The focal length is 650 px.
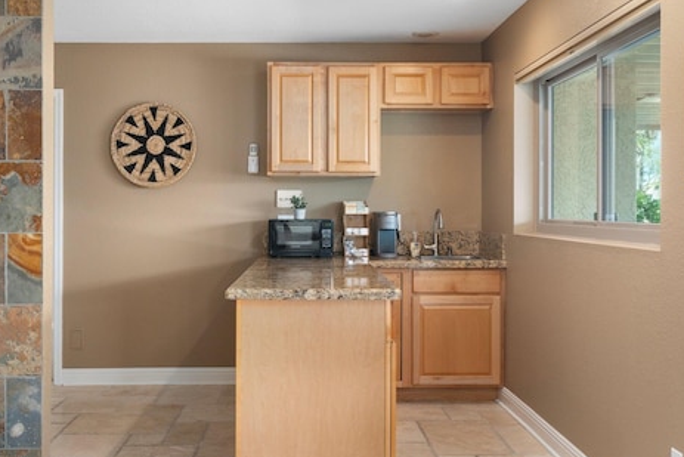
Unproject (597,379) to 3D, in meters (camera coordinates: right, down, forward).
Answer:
(1.10, 0.65, 2.87)

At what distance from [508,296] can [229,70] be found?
2450mm

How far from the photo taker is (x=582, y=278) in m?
2.99

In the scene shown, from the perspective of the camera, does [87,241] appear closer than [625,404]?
No

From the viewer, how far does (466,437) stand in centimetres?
361

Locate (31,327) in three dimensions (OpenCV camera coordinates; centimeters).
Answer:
(-133, 42, 277)

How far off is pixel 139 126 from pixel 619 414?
3462 mm

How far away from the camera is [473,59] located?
465 centimetres

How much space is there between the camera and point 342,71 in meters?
4.26

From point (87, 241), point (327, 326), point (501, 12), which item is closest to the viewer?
point (327, 326)

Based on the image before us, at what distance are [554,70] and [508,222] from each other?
988 mm

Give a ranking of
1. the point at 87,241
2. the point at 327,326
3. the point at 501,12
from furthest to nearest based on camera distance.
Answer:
the point at 87,241 → the point at 501,12 → the point at 327,326

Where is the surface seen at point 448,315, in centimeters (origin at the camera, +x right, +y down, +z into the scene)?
(67, 55, 418)

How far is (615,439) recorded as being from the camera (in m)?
2.71

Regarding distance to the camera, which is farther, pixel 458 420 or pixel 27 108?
pixel 458 420

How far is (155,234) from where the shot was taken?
4602mm

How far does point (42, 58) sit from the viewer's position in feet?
8.97

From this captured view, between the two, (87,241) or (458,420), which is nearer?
(458,420)

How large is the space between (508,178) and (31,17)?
2795mm

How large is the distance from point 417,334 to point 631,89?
2.01 metres

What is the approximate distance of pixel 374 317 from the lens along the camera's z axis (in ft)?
8.58

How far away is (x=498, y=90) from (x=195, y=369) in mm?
2833

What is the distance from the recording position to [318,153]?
169 inches
